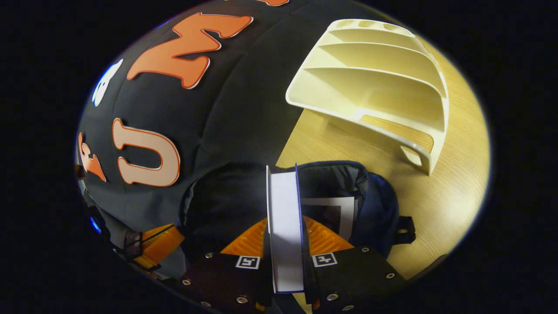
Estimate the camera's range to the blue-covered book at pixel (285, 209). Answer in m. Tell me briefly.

0.129 m or so.

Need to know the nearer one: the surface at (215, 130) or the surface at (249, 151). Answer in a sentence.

The surface at (215, 130) is closer to the camera.

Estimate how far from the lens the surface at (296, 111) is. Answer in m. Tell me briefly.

Close to 0.477 m.

